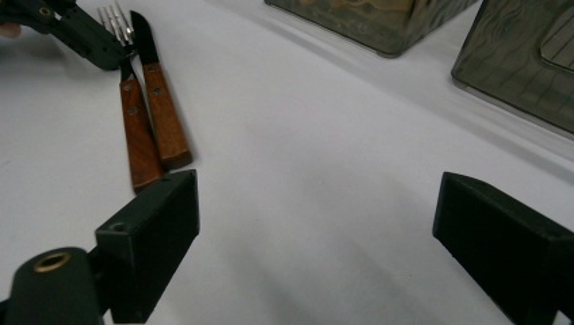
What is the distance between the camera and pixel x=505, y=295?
6.9 centimeters

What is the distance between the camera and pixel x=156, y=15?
28.0 centimeters

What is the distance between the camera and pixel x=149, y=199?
7.3 centimeters

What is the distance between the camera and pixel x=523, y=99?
16.4 centimeters

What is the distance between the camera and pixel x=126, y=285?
6.1 centimeters

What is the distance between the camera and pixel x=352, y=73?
20.3 centimeters

